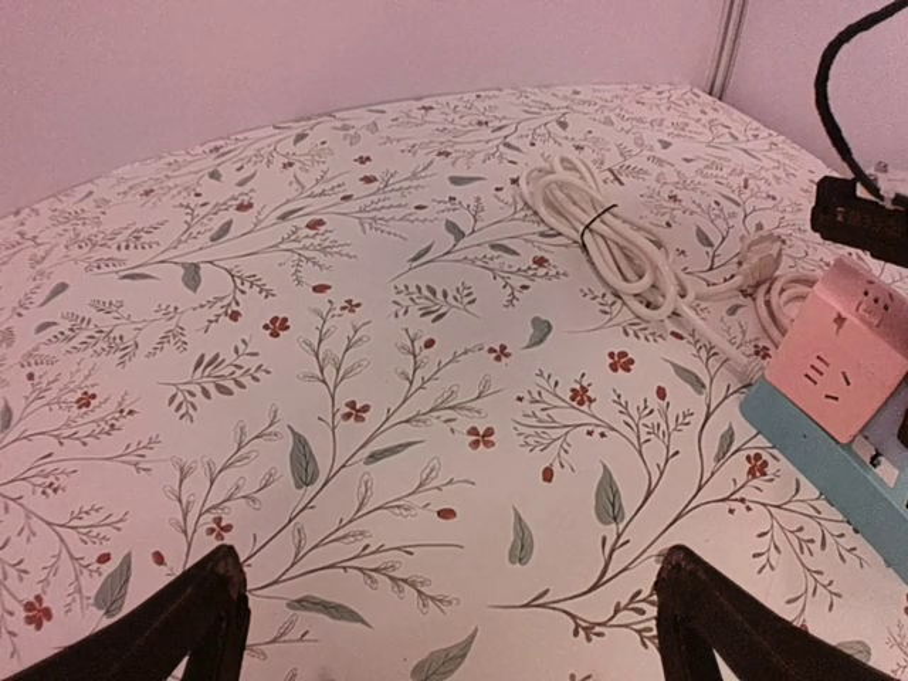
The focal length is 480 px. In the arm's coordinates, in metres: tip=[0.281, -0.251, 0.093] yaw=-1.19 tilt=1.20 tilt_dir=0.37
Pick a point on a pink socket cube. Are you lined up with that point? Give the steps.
Pink socket cube: at (840, 362)
Where the gripper would land if lowered straight down: (442, 641)
Gap right in the image: about 0.175 m
Gap up in the image: about 0.083 m
Image right, in the arm's axes = (cos(yaw), sin(yaw)) = (cos(-1.19), sin(-1.19)) = (0.372, -0.928)
Image up, in the arm's axes = (-sin(yaw), cos(yaw)) = (0.928, 0.372)
Move = gap right * image right + gap up * image up = 0.175 * (0.372, -0.928) + 0.083 * (0.928, 0.372) = (0.142, -0.132) m
Target = tip + move = (0.281, -0.251) + (0.142, -0.132) = (0.423, -0.383) m
Length of the move = sqrt(0.142^2 + (-0.132)^2) = 0.194 m
Lined up (within 0.02 m)? 0.194 >= 0.02, so no
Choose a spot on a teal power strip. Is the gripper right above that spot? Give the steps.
Teal power strip: at (843, 483)
Where the gripper would land if lowered straight down: (442, 641)
Gap right in the image: about 0.203 m
Gap up in the image: about 0.047 m
Image right, in the arm's axes = (cos(yaw), sin(yaw)) = (cos(-1.19), sin(-1.19)) = (0.372, -0.928)
Image up, in the arm's axes = (-sin(yaw), cos(yaw)) = (0.928, 0.372)
Move = gap right * image right + gap up * image up = 0.203 * (0.372, -0.928) + 0.047 * (0.928, 0.372) = (0.119, -0.171) m
Target = tip + move = (0.281, -0.251) + (0.119, -0.171) = (0.400, -0.422) m
Length of the move = sqrt(0.119^2 + (-0.171)^2) = 0.208 m
Lined up (within 0.02 m)? 0.208 >= 0.02, so no
